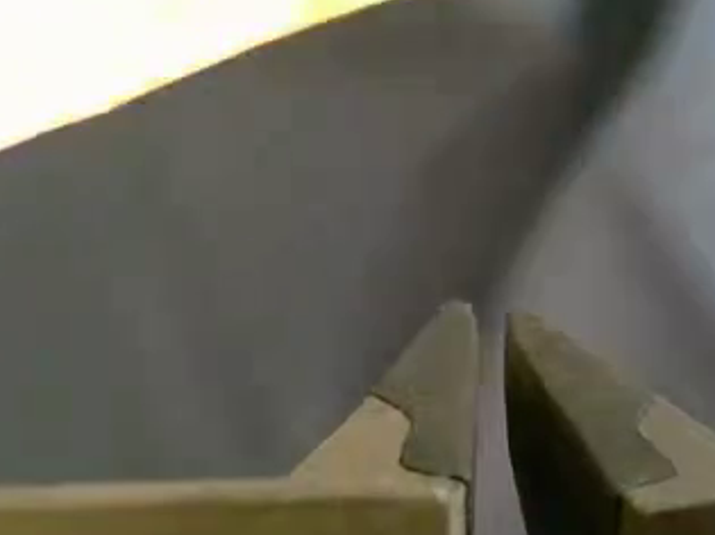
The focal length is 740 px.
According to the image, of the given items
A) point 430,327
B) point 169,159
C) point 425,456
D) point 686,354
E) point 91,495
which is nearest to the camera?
point 91,495

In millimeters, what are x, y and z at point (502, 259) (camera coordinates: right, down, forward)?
(37, -2, 186)

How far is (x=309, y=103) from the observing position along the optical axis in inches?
8.23

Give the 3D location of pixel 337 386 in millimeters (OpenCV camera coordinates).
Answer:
(-4, 28, 178)

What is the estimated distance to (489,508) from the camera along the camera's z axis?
6.41 inches

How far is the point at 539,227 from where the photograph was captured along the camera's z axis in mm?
189

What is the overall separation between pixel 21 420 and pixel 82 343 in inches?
0.84

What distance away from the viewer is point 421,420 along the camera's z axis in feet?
0.230

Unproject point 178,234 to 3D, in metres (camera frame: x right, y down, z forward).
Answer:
(-0.046, -0.009, 0.197)

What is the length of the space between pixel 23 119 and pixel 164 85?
0.040 meters

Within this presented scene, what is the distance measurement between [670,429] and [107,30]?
0.683 feet

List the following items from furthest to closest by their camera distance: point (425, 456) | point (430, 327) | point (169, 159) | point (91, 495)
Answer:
point (169, 159) → point (430, 327) → point (425, 456) → point (91, 495)

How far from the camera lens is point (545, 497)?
0.253 ft

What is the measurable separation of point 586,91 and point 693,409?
93 millimetres

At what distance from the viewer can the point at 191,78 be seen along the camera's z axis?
0.708ft

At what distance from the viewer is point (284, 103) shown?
0.210 metres

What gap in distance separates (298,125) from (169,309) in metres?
0.061

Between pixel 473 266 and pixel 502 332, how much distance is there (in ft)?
0.307

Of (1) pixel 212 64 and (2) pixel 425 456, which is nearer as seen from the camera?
(2) pixel 425 456

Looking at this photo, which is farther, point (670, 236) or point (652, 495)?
point (670, 236)

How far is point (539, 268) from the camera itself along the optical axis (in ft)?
0.605

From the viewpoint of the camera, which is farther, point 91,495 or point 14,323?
point 14,323

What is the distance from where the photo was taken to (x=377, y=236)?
19.2 centimetres
